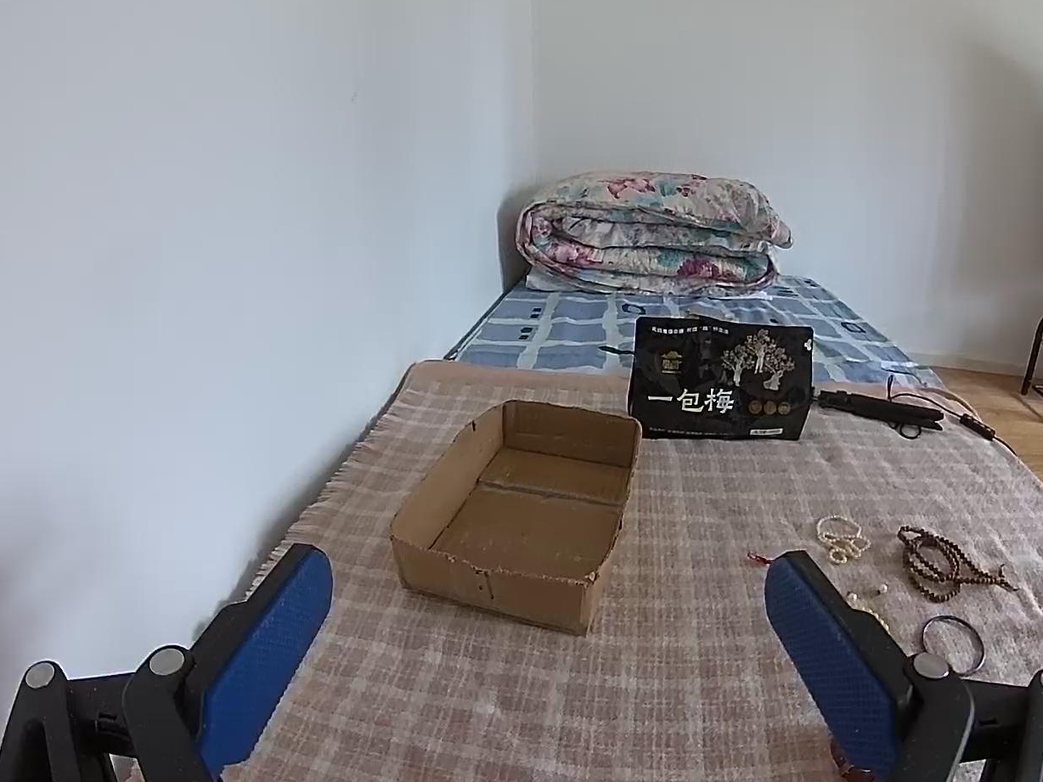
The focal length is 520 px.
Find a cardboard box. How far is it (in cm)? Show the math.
Pixel: (510, 524)
Edge pixels: (425, 476), (619, 530)
Size in pixels = sqrt((619 - 425)**2 + (530 - 476)**2) = 201 px
True size ~ 19.0 cm
Depth = focal length * true size / size in pixels = 520 * 19.0 / 201 = 49.2 cm
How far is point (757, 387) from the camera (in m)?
0.625
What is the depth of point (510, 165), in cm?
138.6
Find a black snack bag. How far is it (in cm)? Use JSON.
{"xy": [704, 378], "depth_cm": 62.9}
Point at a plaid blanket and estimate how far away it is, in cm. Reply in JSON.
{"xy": [445, 761], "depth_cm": 27.5}
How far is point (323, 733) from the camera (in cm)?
28.4
